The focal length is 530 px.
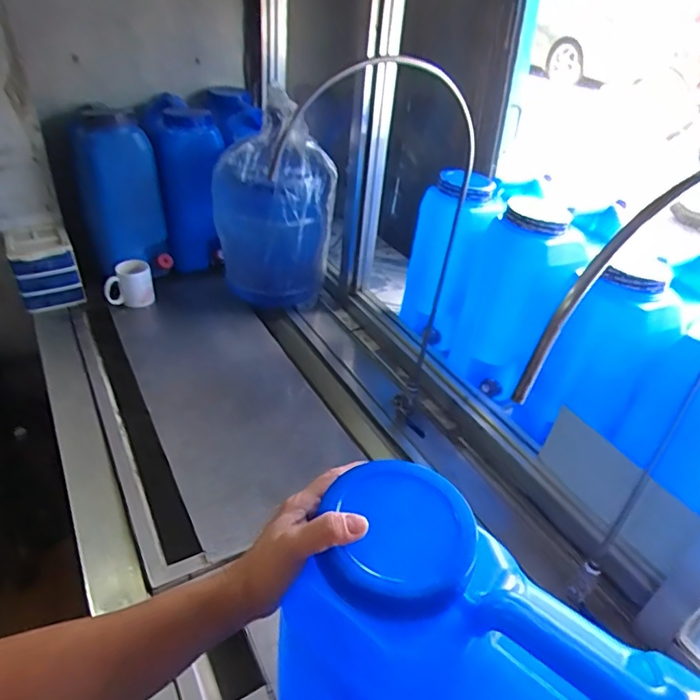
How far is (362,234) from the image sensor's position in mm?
1406

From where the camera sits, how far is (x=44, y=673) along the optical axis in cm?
34.1

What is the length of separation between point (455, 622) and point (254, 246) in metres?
1.140

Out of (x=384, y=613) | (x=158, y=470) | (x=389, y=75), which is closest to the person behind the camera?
(x=384, y=613)

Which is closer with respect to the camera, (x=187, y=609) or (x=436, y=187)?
(x=187, y=609)

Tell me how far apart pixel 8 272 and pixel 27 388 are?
0.372 metres

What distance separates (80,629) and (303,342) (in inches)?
44.91

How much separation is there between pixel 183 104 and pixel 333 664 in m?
1.410

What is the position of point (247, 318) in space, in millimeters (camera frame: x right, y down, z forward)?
(-269, -84, 1386)

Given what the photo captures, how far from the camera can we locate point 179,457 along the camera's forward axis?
1038 millimetres

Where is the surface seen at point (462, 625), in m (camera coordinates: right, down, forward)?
(0.078, 0.192, 0.366)

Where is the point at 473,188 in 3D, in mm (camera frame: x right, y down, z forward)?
(266, -347, 1133)

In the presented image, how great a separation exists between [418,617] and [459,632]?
0.033 metres

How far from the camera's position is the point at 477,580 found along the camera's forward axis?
0.399 m

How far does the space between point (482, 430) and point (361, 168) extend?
0.672 meters

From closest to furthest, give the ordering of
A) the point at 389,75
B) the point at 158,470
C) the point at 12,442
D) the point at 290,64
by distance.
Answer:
the point at 158,470 < the point at 389,75 < the point at 12,442 < the point at 290,64

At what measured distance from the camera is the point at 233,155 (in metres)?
1.260

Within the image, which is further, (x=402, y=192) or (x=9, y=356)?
(x=402, y=192)

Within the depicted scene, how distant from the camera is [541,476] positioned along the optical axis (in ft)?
3.391

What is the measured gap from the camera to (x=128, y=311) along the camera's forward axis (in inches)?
55.23

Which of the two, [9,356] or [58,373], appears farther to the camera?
[9,356]

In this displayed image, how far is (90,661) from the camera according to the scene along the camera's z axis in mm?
349

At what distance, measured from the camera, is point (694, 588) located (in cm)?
70.2
